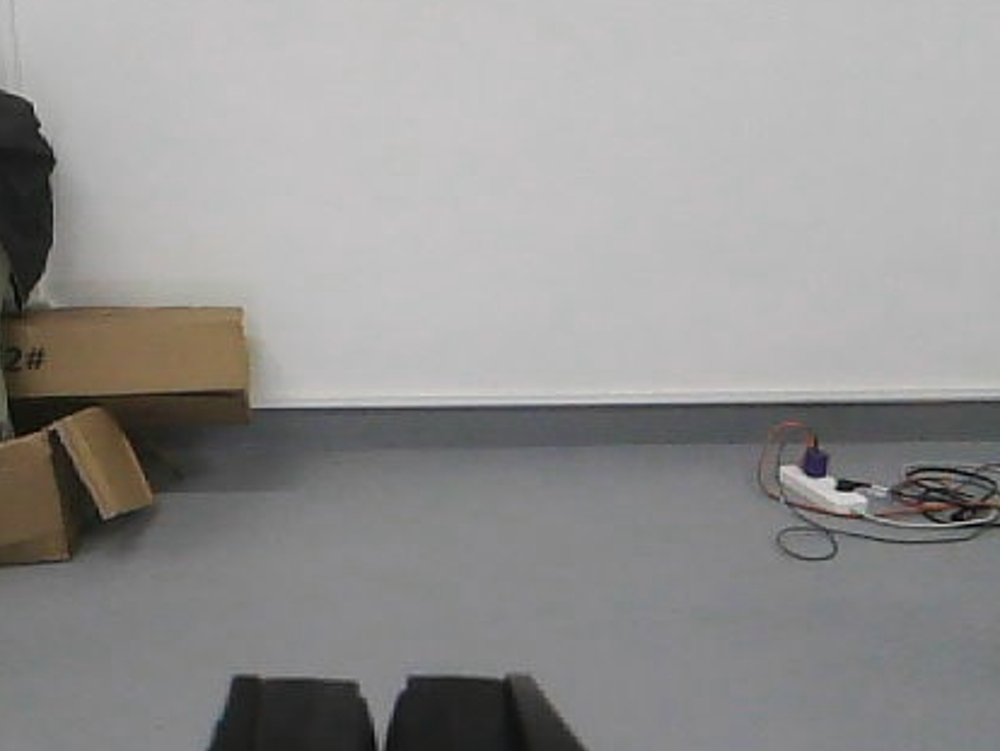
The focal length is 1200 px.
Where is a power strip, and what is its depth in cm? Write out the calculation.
Position in the image: (807, 491)
Opposite edges: (781, 480), (866, 506)
Size in pixels = √((866 − 781)² + (506 − 480)²) = 89 px
True size ≈ 17.3 cm
Distance from the camera = focal length × true size / size in pixels = 1200 × 17.3 / 89 = 233.3 cm
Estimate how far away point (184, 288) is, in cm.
260.2
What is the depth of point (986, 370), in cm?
273.9
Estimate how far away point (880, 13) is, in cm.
243.2
